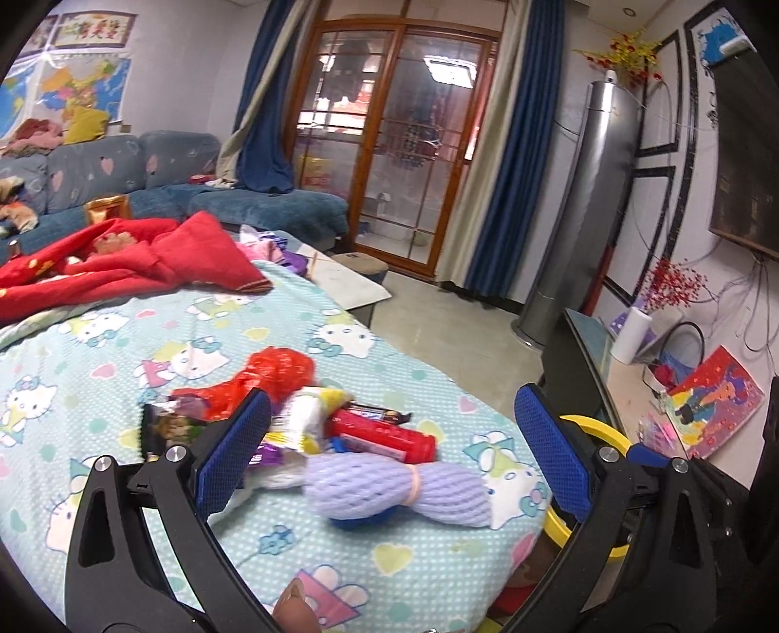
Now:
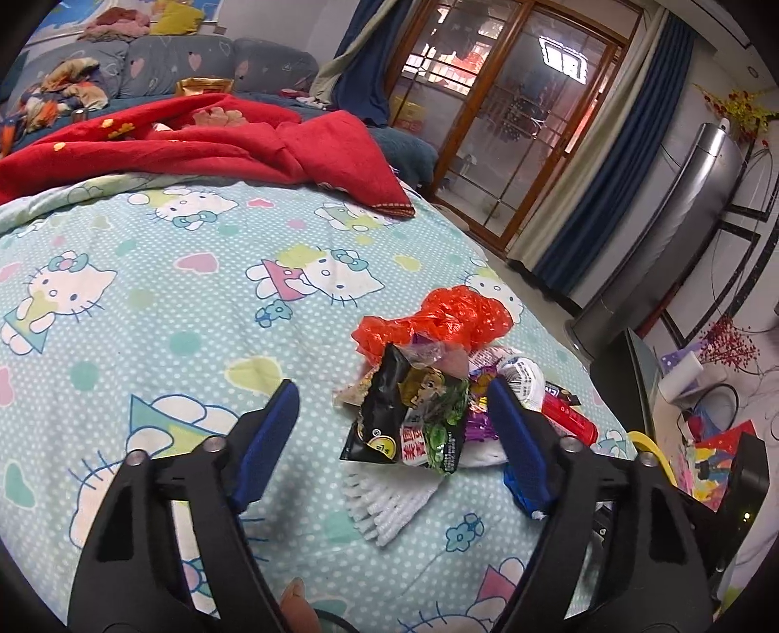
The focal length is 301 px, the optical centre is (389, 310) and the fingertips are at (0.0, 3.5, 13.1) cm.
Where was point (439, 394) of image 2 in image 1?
[185, 431]
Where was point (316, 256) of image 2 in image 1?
[180, 349]
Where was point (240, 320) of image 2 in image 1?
[127, 405]
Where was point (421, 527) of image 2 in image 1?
[239, 533]
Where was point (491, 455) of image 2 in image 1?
[284, 477]
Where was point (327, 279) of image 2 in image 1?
[185, 365]
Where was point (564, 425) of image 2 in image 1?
[384, 444]
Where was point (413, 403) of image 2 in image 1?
[169, 437]
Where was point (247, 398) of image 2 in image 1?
[129, 452]
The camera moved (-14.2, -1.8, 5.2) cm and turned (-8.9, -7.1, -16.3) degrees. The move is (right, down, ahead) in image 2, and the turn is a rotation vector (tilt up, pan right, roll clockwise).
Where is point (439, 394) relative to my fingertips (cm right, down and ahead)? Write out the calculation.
In image 1: (185, 431)
Lens distortion: too large to triangulate
Estimated depth ≈ 12.0 cm
Right of the camera ≈ 2.1 cm
Down from the camera ≈ 3.5 cm
Offset = (right, down, depth) - fingertips = (2.1, 3.5, 12.0) - (0.0, 3.5, 13.1) = (2.1, 0.0, -1.1) cm
Would the fingertips close on that exact spot? maybe
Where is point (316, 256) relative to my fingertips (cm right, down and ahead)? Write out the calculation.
In image 1: (180, 349)
Lens distortion: too large to triangulate
Estimated depth ≈ 27.1 cm
Right of the camera ≈ -6.8 cm
Down from the camera ≈ -5.0 cm
Offset = (right, down, depth) - fingertips = (-6.8, -5.0, 27.1) - (0.0, 3.5, 13.1) = (-6.8, -8.5, 14.0) cm
Would the fingertips close on that exact spot? no
